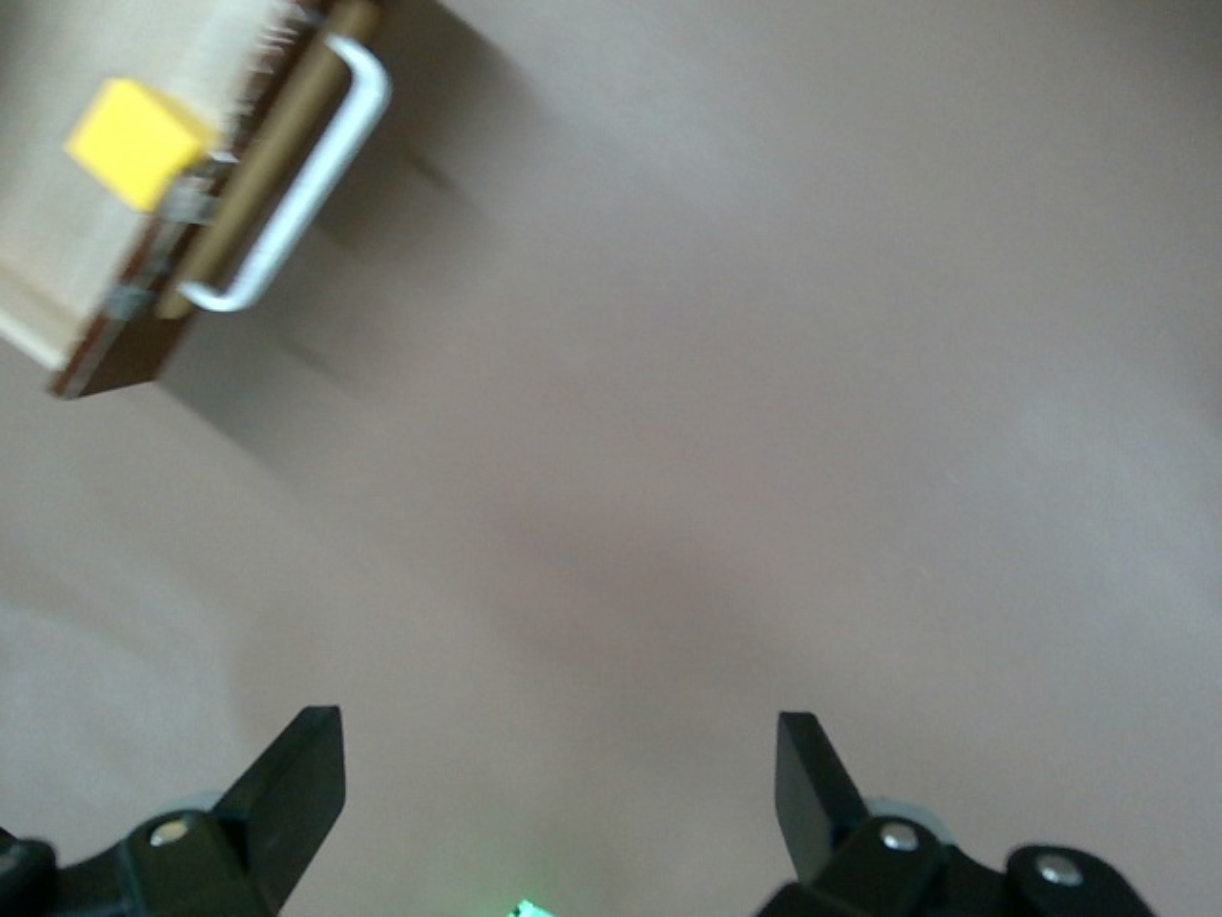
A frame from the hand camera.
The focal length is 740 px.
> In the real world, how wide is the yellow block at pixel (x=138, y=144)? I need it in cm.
Somewhere near 6cm.
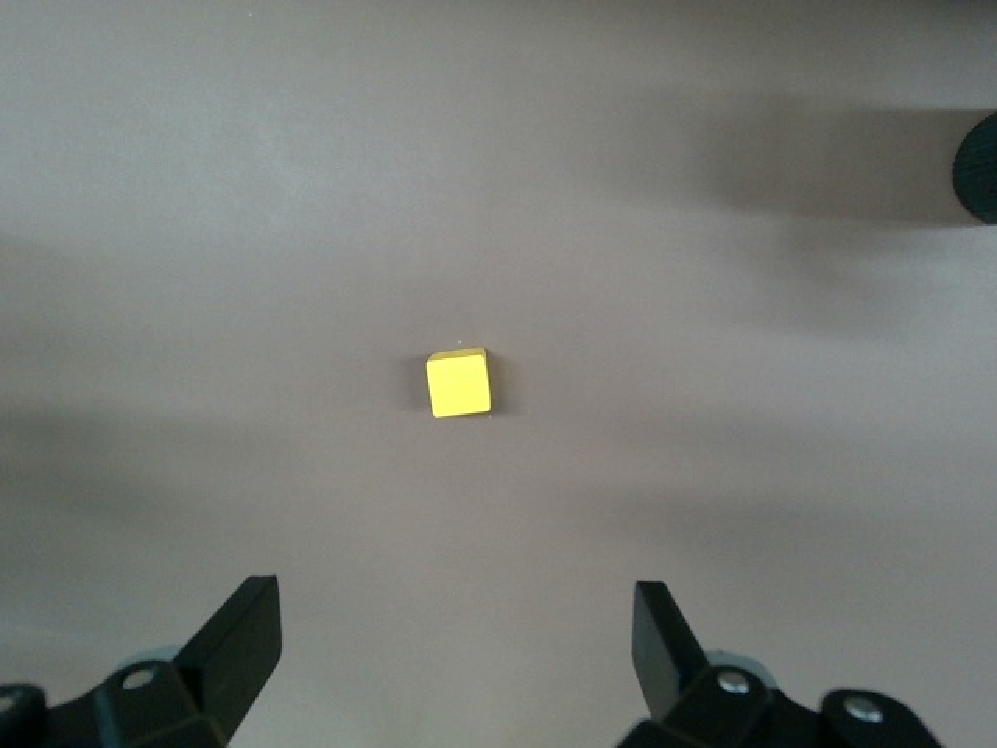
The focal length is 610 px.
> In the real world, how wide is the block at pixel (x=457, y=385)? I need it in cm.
Somewhere near 5cm.
